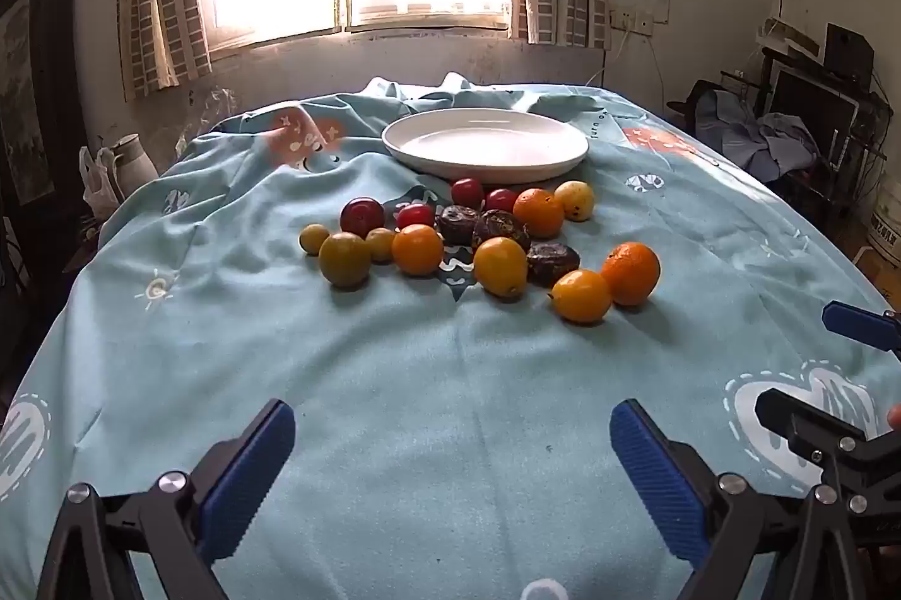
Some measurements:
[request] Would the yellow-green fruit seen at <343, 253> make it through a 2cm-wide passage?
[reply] no
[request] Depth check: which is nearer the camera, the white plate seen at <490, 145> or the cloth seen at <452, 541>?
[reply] cloth
